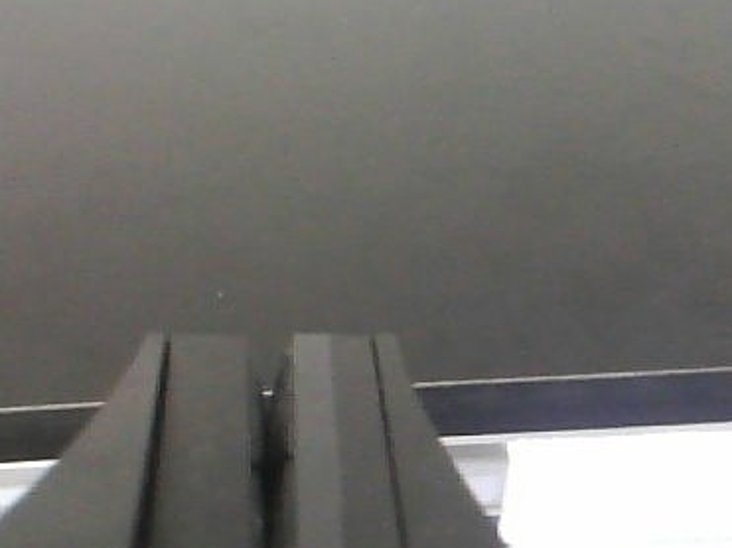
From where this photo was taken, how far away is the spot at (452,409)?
The spot at (452,409) appears at a camera distance of 286 mm.
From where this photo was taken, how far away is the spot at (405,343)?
The spot at (405,343) appears at a camera distance of 293 mm.
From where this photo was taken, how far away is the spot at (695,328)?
The spot at (695,328) appears at a camera distance of 300 mm.
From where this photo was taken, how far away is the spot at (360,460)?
The spot at (360,460) appears at a camera distance of 93 mm.
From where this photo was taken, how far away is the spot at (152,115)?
The spot at (152,115) appears at a camera distance of 391 mm.
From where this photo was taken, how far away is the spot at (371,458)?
The spot at (371,458) appears at a camera distance of 94 mm.
